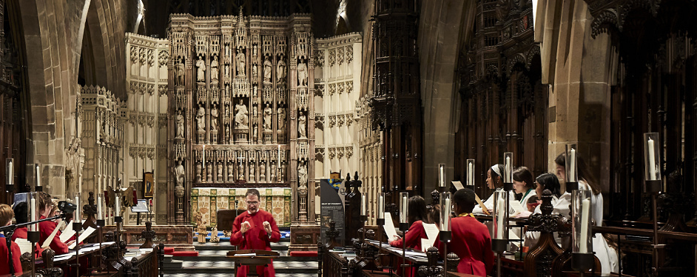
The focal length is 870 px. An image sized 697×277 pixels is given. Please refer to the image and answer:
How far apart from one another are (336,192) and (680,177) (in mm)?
10092

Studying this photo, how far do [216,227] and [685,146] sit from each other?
1613 centimetres

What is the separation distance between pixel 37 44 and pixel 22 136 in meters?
1.75

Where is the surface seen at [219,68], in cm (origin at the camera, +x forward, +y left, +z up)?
(2387, 358, 194)

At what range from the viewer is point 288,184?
2372cm

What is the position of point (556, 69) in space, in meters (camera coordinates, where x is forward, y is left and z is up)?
(9.61, -2.19, 0.73)

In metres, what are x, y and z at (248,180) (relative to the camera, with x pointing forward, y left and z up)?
(23.97, 2.78, -1.16)

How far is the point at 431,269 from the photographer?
5.57 m

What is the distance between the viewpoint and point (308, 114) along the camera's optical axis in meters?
23.8

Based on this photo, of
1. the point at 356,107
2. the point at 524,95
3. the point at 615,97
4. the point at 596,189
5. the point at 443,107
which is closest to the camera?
the point at 596,189

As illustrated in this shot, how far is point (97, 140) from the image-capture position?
19.3 m

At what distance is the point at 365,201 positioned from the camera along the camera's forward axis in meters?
21.8

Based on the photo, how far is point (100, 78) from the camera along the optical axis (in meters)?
21.0

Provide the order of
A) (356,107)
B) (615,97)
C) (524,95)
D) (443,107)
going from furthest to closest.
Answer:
(356,107) → (443,107) → (524,95) → (615,97)

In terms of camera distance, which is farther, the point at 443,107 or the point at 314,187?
the point at 314,187

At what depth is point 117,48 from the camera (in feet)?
71.4

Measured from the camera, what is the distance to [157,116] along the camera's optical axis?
23.4 m

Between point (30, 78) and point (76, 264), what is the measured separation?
861cm

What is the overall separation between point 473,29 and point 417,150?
2306 millimetres

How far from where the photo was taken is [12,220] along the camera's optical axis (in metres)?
6.90

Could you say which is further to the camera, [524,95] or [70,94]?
[70,94]

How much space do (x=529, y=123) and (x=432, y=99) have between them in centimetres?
367

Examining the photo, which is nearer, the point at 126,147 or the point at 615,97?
the point at 615,97
